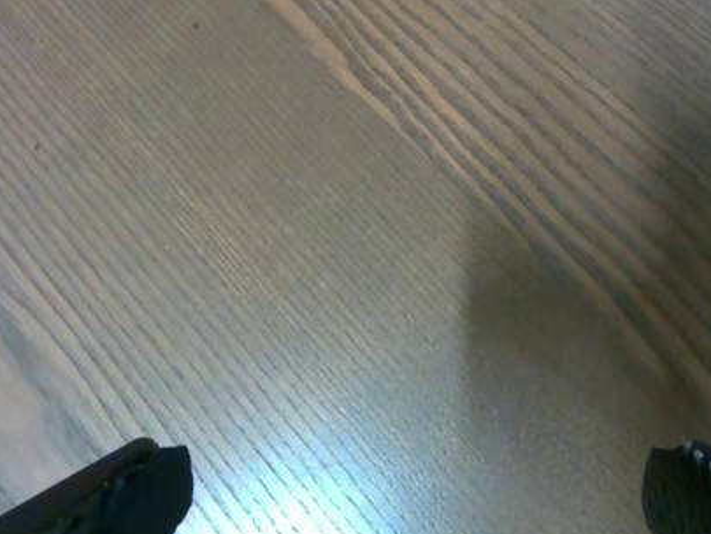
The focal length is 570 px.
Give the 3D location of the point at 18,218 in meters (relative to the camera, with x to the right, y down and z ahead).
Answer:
(-0.159, -0.023, 0.289)

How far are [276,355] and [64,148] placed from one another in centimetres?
14.9

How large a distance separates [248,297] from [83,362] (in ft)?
0.261

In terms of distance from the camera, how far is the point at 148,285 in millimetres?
270

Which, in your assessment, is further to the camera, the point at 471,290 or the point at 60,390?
the point at 60,390

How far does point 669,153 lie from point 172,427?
0.814 ft

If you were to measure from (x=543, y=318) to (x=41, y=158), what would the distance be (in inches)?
9.83

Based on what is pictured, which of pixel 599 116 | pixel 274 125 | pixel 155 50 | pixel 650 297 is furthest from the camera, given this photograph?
pixel 155 50

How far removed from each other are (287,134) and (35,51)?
14.2 cm

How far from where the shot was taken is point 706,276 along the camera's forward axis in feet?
0.739

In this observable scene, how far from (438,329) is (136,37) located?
0.211 metres

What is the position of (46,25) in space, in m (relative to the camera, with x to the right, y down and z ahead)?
(-0.157, -0.124, 0.311)

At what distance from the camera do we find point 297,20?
0.940 feet

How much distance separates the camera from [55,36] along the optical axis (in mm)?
309

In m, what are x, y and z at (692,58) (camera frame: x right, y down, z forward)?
(0.155, -0.096, 0.246)

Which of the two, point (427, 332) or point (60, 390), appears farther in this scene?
point (60, 390)

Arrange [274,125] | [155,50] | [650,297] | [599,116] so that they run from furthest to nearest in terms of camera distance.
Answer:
[155,50] > [274,125] > [599,116] > [650,297]

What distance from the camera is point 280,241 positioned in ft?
0.862

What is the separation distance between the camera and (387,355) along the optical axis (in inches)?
9.56

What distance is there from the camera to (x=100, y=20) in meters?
0.306

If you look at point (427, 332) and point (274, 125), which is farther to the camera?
point (274, 125)

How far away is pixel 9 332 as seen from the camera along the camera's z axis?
27.7 cm

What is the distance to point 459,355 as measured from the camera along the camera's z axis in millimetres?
237
